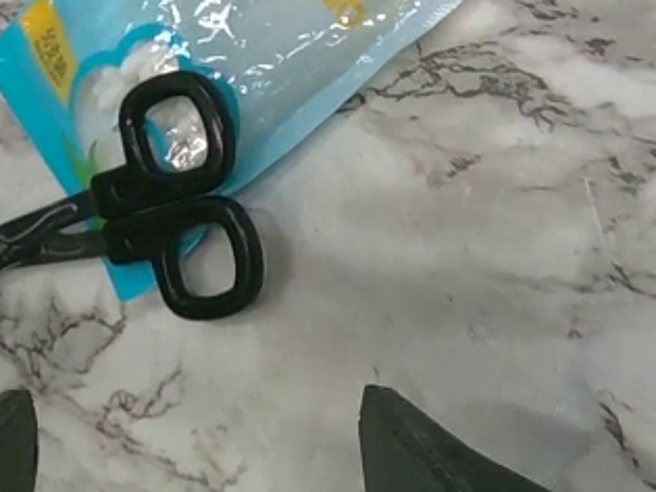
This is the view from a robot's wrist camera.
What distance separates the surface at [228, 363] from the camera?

0.213 metres

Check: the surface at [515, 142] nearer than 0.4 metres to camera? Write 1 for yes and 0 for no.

1

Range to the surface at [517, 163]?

0.183 metres

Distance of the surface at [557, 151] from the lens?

0.180 metres

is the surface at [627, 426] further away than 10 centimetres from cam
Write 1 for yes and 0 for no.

1

